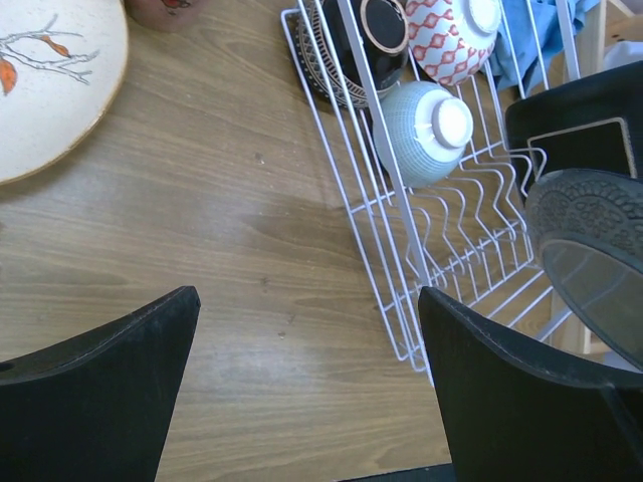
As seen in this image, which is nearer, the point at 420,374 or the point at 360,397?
the point at 360,397

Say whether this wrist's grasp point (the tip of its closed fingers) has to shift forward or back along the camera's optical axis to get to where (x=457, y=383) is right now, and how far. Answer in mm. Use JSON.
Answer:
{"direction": "back", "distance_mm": 41}

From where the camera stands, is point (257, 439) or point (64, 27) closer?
point (64, 27)

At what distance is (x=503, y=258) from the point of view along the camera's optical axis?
0.553 metres

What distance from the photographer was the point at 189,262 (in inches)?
12.75

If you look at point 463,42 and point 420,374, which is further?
point 420,374

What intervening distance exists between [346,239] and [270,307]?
0.347 feet

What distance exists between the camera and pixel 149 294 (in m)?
0.307

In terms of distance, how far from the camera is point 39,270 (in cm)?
26.9

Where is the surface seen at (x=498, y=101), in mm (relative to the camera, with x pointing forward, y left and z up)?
(532, -238, 196)

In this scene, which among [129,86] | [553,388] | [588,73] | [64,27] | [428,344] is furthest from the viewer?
[588,73]

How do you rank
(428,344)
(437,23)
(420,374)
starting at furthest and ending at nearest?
(420,374) > (437,23) > (428,344)

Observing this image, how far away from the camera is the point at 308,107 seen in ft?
1.256

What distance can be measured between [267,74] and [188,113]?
0.085 m

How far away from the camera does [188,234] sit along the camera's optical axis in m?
0.323

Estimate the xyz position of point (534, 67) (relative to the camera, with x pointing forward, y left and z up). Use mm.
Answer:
(503, -273, 230)

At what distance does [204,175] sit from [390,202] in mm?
197

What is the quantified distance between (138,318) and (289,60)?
0.327 metres

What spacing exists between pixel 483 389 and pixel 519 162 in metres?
0.474

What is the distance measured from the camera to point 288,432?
375mm

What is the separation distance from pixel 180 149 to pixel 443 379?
27.8cm

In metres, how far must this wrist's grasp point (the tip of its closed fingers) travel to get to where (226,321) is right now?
0.213

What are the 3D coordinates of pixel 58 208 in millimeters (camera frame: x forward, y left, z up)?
(275, 187, 26)

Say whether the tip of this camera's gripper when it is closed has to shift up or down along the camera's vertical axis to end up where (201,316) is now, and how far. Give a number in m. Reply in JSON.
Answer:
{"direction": "down", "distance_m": 0.041}

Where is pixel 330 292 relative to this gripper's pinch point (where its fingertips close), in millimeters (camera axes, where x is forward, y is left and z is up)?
(249, -12, -29)

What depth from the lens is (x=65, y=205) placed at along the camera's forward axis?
0.277 m

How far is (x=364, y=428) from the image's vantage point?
1.393 ft
